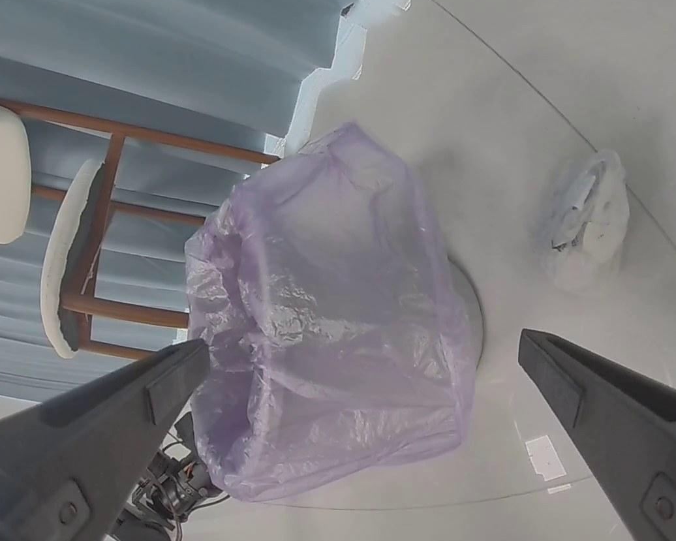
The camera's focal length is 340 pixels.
Out of the spot at pixel x=510, y=260 and the spot at pixel x=200, y=18, closest to the camera is the spot at pixel x=510, y=260.
Seen from the camera, the spot at pixel x=447, y=170 lies at a depth of 374 millimetres.
Along the camera's viewing axis, the spot at pixel x=508, y=181 is 308 millimetres out.
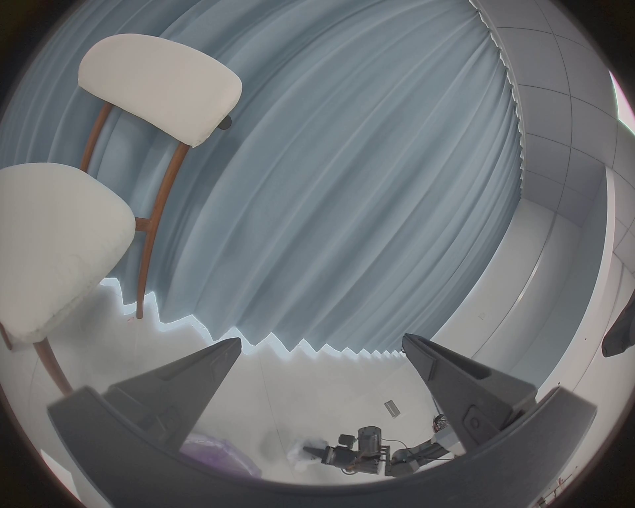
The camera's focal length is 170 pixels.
Out of the spot at pixel x=328, y=168 and the spot at pixel x=281, y=106, closest to the camera is the spot at pixel x=281, y=106.
Seen from the camera, the spot at pixel x=286, y=179 lies at a depth of 465 millimetres.
Along the camera's viewing axis, the spot at pixel x=331, y=144 is 431 millimetres out.
